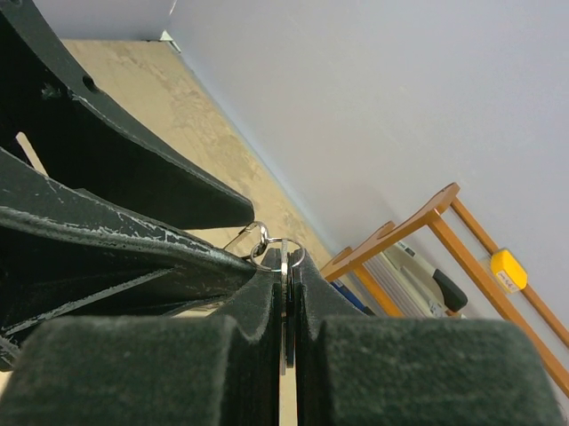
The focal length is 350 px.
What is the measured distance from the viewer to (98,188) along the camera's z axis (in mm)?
137

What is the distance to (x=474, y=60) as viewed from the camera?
19.61 inches

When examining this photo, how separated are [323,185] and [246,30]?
343 millimetres

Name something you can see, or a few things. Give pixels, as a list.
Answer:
- small silver keyring (283, 254)

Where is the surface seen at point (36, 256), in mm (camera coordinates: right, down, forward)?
(-70, 11, 95)

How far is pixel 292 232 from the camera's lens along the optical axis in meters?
0.69

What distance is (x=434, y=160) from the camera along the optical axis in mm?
576

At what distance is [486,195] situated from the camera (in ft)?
1.80

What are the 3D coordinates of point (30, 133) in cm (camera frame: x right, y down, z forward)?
(-9.0, -2.9, 11.9)

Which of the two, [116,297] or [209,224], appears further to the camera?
[209,224]

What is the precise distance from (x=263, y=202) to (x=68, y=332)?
0.66 m

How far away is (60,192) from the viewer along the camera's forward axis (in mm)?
87

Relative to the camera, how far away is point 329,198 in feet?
2.35

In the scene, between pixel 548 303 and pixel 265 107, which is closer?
pixel 548 303

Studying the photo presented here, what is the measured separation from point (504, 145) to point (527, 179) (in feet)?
0.20

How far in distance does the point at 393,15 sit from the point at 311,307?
0.58 m

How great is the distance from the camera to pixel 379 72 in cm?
57.8

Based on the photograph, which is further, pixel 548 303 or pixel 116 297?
pixel 548 303
